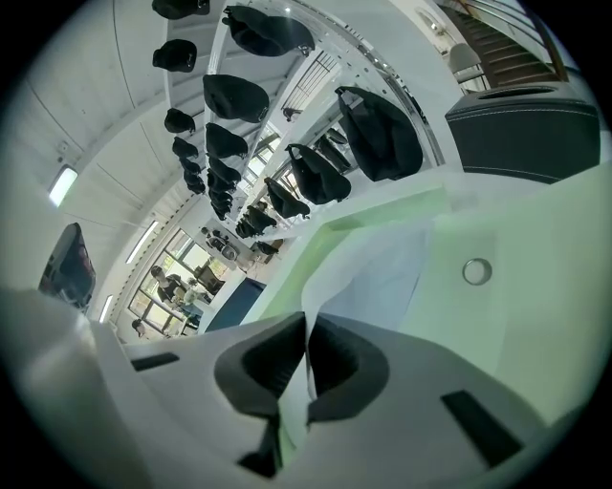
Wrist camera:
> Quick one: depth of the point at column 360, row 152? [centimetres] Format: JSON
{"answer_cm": 28.5}
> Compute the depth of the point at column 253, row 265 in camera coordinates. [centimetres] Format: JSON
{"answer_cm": 367.6}
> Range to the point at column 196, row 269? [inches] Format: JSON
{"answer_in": 107.7}
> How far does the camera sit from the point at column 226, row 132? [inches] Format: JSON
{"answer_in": 19.3}
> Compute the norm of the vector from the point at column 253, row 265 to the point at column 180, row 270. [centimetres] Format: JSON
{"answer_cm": 267.8}
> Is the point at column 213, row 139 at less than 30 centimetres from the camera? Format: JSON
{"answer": false}
